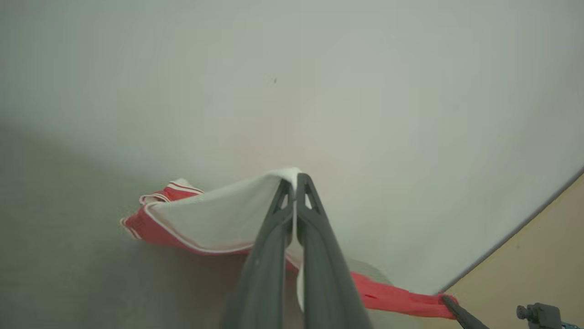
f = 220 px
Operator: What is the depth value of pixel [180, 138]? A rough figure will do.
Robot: Maybe 42 centimetres.
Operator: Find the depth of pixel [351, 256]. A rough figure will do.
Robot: The camera is 73 centimetres from pixel [351, 256].
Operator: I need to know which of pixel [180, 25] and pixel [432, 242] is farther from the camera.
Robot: Pixel [432, 242] lies farther out.
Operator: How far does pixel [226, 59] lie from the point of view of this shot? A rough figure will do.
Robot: It's roughly 38 centimetres from the lens.
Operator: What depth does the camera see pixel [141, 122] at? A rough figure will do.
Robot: Roughly 38 centimetres.
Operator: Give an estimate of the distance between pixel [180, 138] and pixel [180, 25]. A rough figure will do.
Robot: It's about 19 centimetres.
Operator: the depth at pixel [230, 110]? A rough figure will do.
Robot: Approximately 42 centimetres.
